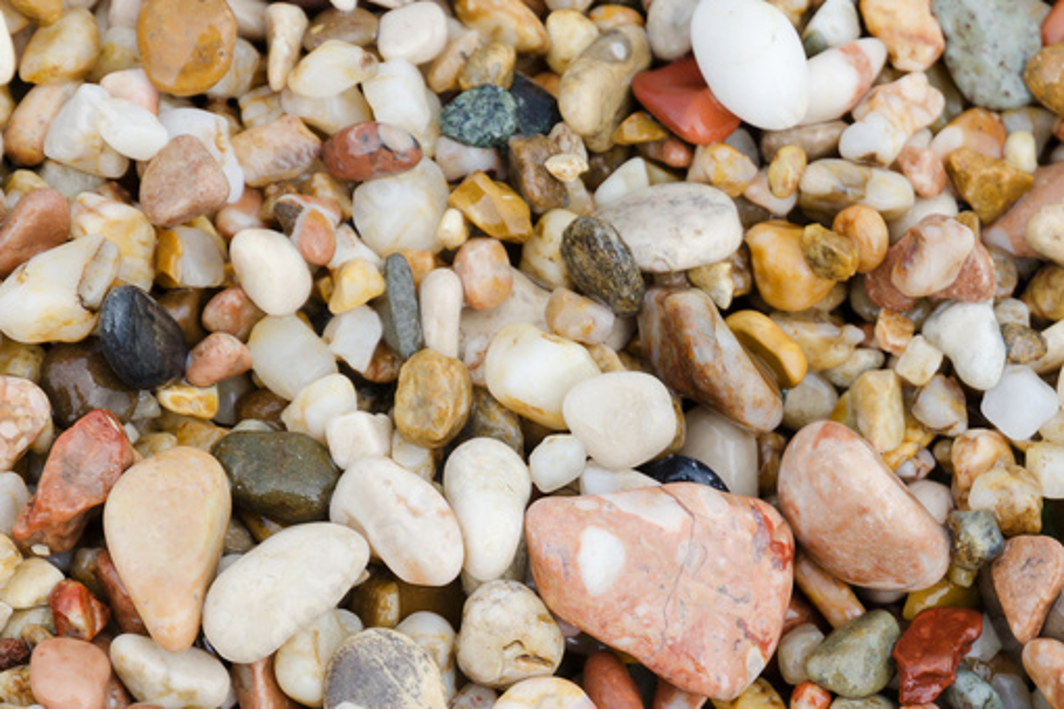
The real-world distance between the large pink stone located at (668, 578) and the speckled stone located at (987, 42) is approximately seven centimetres.
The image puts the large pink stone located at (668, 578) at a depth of eighteen centimetres.
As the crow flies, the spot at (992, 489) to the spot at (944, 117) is four centimetres.
